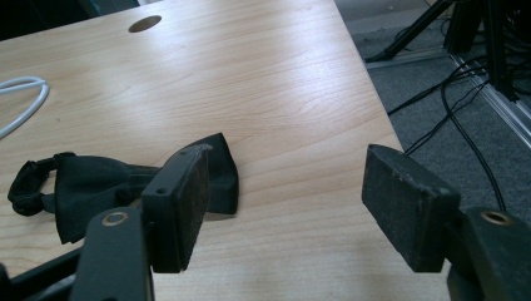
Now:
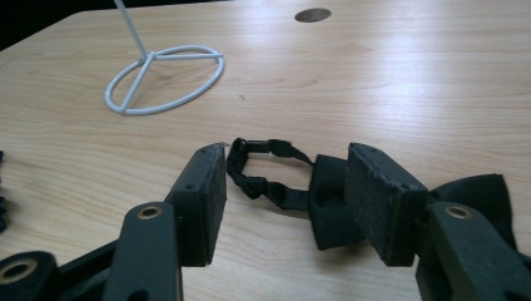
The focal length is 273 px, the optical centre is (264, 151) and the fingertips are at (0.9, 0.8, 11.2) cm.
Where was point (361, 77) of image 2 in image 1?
[169, 74]
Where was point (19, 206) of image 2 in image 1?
out of view
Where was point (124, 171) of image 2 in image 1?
out of view
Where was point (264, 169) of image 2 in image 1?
[51, 185]
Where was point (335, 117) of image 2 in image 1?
[135, 117]
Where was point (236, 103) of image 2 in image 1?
[50, 127]
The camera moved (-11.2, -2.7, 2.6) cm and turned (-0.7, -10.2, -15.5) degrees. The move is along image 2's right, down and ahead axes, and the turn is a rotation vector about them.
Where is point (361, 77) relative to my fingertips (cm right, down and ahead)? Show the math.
Match in image 1: (169, 74)
Lens distortion: small
With the camera's turn undone = (169, 74) rotated by (0.7, 10.2, 15.5) degrees = (243, 58)
Parallax in x = 243 - 361 = -118 px
Pixels from centre = 243 - 264 = -21 px
Depth = (focal length · move right - pixels from centre · move ahead) / parallax = (273 · (-11.2) - (-21) · 2.6) / (-118) = (-3057.6 - (-54.6)) / (-118) = -3003 / (-118) = 25.4 cm
Right of the camera = (x - centre x) · depth / focal length = (361 - 264) · 25.4 / 273 = 9.0 cm
Down from the camera = (y - centre y) · depth / focal length = (77 - 151) · 25.4 / 273 = -6.9 cm
Offset = (right, down, depth) - fingertips = (9.0, -6.9, 25.4) - (0.9, 0.8, 11.2) = (8.1, -7.7, 14.2) cm
Between the fingers? no
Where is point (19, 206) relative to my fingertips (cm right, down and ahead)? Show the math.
Match in image 1: out of view, so can't triangulate
Estimated depth ≈ 20.6 cm
Right of the camera ≈ -18.7 cm
Down from the camera ≈ 4.2 cm
Offset = (right, down, depth) - fingertips = (-18.7, 4.2, 20.6) - (0.9, 0.8, 11.2) = (-19.6, 3.4, 9.4) cm
Between the fingers? no
